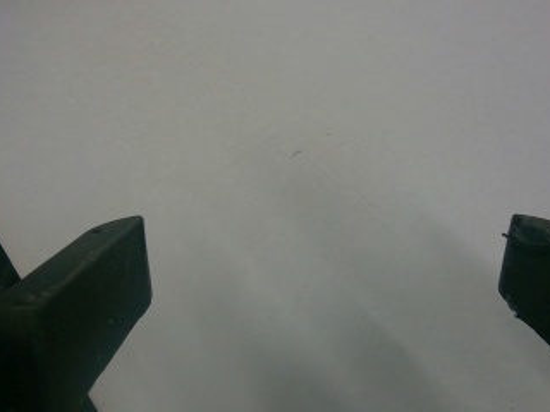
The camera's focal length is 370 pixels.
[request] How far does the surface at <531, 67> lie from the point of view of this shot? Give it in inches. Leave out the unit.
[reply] 7.8
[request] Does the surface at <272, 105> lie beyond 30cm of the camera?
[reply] no
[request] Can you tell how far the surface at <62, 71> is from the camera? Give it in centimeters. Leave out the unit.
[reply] 21.6
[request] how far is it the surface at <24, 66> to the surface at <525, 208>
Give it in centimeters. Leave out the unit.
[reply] 27.1
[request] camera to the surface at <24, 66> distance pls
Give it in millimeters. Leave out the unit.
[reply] 221
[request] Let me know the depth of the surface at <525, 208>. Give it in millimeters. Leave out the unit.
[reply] 150
